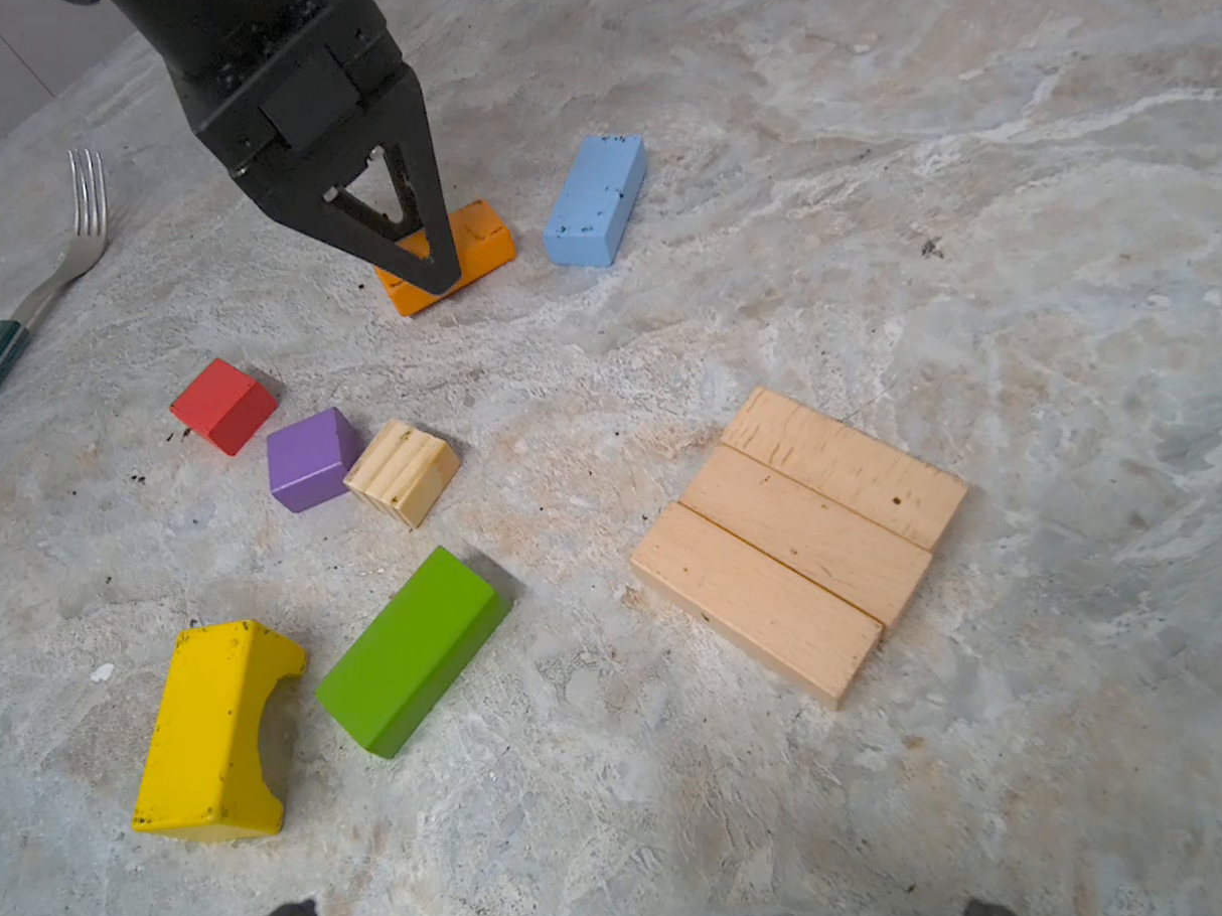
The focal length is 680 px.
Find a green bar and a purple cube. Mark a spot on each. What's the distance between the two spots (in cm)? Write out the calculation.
Green bar: at (414, 649), depth ≈ 21.7 cm
Purple cube: at (308, 458), depth ≈ 26.1 cm
Offset in the image plane ≈ 8.4 cm
Depth offset = 26.1 − 21.7 = 4.4 cm
Distance = √(offset in the image plane² + depth offset²) = √(8.4² + 4.4²) = 9.5 cm
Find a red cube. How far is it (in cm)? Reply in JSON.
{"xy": [222, 408], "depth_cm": 28.4}
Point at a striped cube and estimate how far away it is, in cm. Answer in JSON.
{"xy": [399, 473], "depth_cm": 24.9}
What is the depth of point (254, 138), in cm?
20.6
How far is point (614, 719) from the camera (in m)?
0.210
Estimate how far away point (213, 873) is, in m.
0.215
